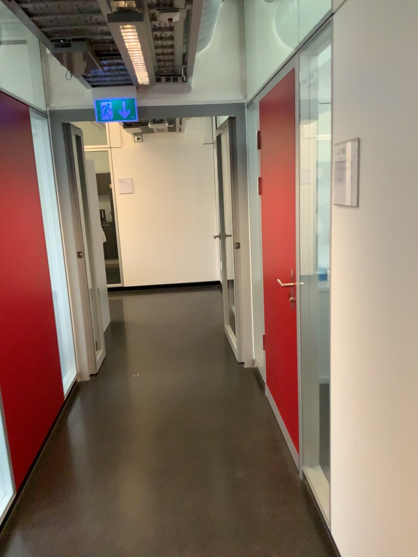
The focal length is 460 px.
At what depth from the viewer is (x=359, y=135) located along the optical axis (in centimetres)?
141

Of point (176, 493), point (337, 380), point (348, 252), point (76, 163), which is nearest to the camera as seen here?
point (348, 252)

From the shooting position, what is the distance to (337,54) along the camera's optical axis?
1559 millimetres

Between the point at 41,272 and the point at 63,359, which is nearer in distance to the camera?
the point at 41,272

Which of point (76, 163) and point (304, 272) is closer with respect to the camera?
point (304, 272)

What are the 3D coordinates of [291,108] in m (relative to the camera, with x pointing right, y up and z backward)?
(0.41, 0.81, -2.29)

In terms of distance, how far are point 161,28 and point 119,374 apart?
2787 mm

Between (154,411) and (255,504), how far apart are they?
1186 mm

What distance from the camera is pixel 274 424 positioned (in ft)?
9.90

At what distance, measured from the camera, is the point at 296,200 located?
2.37 metres

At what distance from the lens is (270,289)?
2861mm

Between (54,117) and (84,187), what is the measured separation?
2.37 ft

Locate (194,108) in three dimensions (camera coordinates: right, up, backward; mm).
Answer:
(-109, 1251, -3527)

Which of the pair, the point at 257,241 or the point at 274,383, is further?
the point at 257,241

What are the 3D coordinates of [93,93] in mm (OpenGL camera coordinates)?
(-867, 1356, -3496)

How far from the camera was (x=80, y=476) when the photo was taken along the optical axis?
2.60 meters

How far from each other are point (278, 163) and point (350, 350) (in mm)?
1213

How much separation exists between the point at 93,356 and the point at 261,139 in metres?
2.54

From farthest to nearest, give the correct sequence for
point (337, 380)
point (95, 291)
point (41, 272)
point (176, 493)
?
point (95, 291) > point (41, 272) > point (176, 493) > point (337, 380)

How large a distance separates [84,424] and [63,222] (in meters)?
1.53

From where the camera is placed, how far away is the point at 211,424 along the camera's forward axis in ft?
10.1

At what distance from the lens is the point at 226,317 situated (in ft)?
14.5

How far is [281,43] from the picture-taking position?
3252 mm
